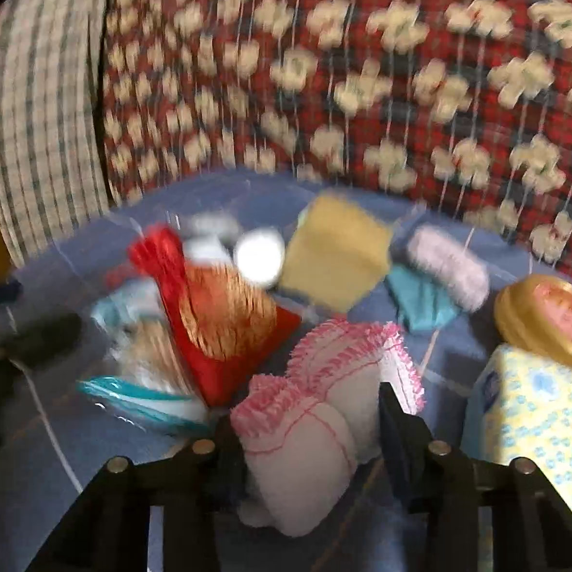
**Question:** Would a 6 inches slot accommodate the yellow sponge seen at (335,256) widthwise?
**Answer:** yes

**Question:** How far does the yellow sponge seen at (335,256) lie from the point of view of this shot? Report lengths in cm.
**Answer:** Looks like 17.7 centimetres.

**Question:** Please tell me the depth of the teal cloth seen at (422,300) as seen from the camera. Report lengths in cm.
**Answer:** Close to 21.0 centimetres.

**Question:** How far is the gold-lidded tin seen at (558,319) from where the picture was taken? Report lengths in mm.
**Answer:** That's 154 millimetres.

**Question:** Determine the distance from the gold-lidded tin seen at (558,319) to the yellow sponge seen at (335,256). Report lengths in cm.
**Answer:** approx 15.9 centimetres

